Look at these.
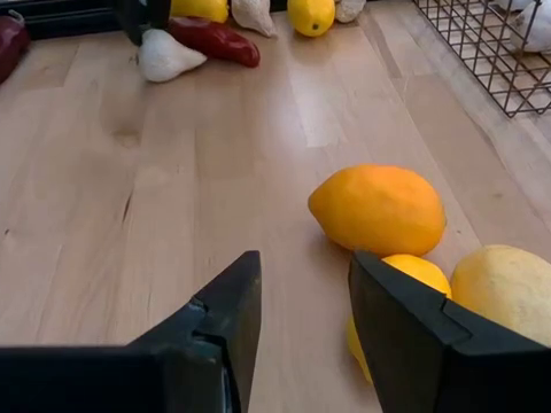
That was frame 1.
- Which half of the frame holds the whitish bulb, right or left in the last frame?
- Left
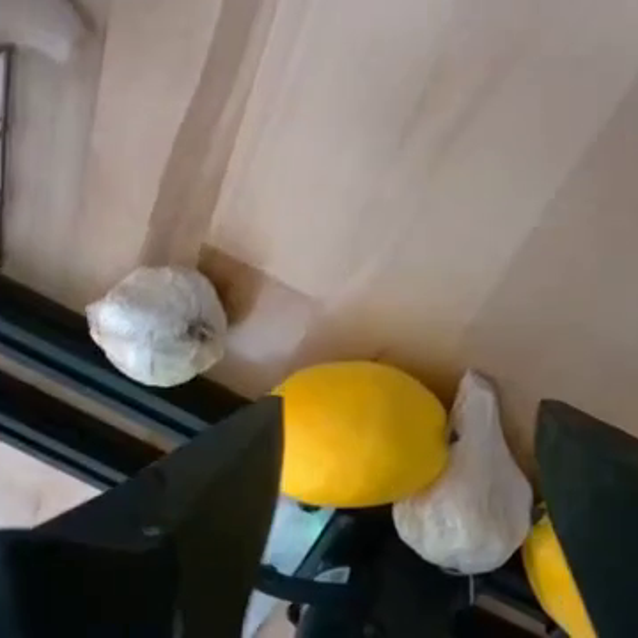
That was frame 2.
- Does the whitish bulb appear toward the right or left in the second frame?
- Right
